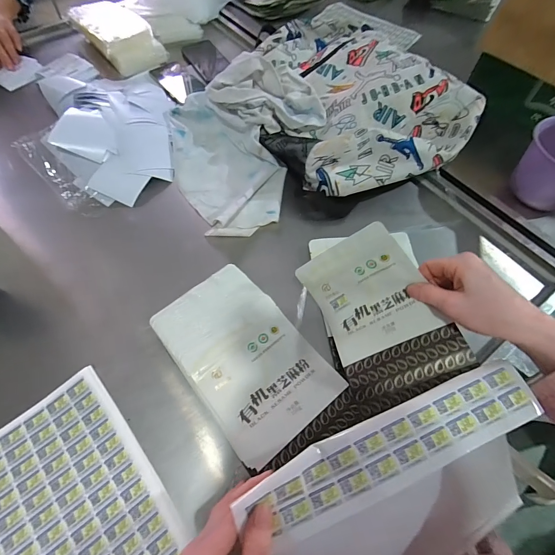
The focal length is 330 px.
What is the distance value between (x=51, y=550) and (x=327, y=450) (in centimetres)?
30.8

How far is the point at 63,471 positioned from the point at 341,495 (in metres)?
0.31

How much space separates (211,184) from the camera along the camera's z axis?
587 millimetres

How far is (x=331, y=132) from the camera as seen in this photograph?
23.22 inches

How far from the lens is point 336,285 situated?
44.0cm

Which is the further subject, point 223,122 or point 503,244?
point 223,122

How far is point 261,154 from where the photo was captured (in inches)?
23.52

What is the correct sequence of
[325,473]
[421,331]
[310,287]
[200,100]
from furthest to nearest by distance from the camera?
1. [200,100]
2. [310,287]
3. [421,331]
4. [325,473]

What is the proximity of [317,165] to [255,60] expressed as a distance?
0.878 ft

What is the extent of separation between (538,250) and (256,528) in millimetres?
544

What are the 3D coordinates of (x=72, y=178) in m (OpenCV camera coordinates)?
(-0.367, -0.178, 0.592)

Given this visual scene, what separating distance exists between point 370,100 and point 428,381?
1.551 feet

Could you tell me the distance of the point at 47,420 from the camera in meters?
0.40

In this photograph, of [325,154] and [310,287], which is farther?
[325,154]

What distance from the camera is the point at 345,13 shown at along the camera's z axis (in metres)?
0.94

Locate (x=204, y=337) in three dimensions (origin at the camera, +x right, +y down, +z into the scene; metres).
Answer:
(-0.092, 0.075, 0.415)

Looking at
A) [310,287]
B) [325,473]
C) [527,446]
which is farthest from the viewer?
[527,446]

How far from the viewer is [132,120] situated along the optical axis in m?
0.62

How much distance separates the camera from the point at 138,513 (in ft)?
1.17

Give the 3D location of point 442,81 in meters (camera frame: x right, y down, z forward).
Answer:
(0.278, -0.331, 0.558)

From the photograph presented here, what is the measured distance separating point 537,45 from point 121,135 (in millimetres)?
756

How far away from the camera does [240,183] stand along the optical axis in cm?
59.3
